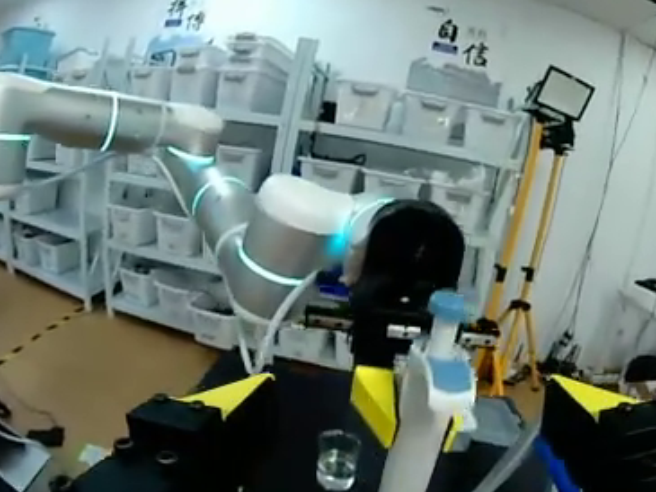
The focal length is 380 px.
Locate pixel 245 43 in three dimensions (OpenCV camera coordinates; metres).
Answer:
(-0.487, -1.048, 1.781)

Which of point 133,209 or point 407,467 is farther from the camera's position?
point 133,209

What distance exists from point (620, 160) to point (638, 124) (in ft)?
1.10

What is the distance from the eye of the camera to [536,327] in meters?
2.35

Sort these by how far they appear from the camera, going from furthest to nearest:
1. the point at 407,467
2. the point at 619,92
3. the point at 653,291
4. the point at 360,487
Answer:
the point at 619,92
the point at 653,291
the point at 360,487
the point at 407,467

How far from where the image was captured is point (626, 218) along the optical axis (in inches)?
82.06

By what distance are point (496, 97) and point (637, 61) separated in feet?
4.05

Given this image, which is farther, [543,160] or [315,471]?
[543,160]

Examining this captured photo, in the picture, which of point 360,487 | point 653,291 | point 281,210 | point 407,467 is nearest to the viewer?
point 407,467

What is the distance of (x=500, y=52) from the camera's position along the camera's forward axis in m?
2.03

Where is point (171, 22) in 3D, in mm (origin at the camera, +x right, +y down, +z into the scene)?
(-1283, -1640, 2343)

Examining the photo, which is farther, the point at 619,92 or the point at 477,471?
the point at 619,92

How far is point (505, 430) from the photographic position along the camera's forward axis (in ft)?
2.02

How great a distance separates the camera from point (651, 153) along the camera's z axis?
1.95 metres

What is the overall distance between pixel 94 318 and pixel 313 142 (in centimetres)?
189.4

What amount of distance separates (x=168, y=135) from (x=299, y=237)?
392 mm

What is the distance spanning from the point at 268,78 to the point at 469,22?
1331 millimetres

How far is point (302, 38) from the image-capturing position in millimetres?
1723

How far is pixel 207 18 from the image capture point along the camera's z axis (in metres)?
2.30

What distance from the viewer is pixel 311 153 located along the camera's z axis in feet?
6.97

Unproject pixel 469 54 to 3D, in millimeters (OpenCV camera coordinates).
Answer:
(845, -1233, 2072)

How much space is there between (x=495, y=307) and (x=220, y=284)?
161.0 centimetres

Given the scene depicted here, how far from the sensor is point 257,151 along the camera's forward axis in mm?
1933
